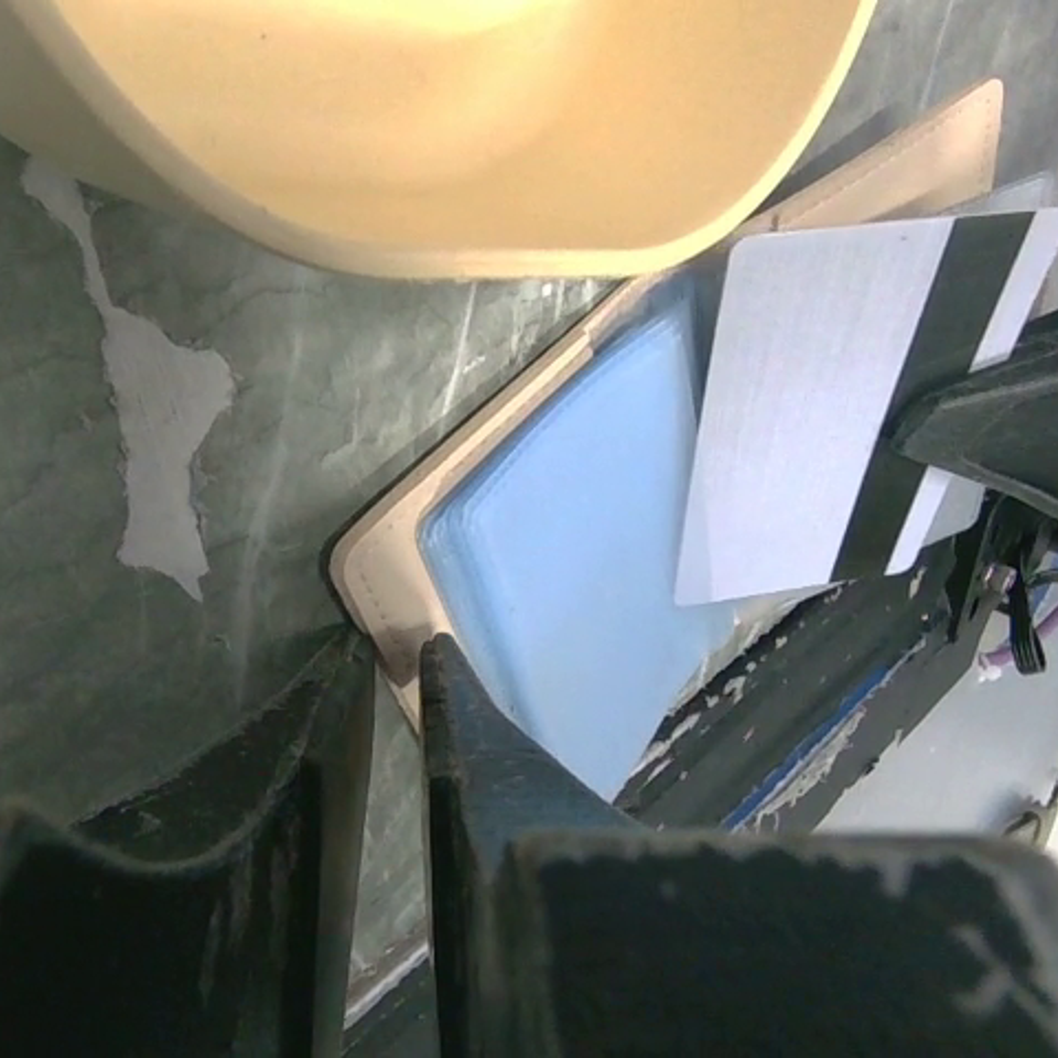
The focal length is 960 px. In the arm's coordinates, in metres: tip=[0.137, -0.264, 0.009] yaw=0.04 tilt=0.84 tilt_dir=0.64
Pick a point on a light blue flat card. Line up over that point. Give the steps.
Light blue flat card: at (571, 552)
Spot straight below the gripper: (370, 632)
Error right in the picture ≈ 0.038 m
Error up in the picture ≈ 0.004 m
Picture right, in the arm's axes = (cos(yaw), sin(yaw)) = (cos(0.04), sin(0.04)) = (0.999, 0.040)
Picture up, in the arm's axes = (-sin(yaw), cos(yaw)) = (-0.040, 0.999)
Move = error right × picture right + error up × picture up = 0.038 × (0.999, 0.040) + 0.004 × (-0.040, 0.999) = (0.038, 0.006) m
New position = tip + move = (0.137, -0.264) + (0.038, 0.006) = (0.175, -0.258) m
Distance to move = √(0.038² + 0.006²) = 0.038 m
Lined up to begin with (within 0.02 m)? 0.038 ≥ 0.02, so no
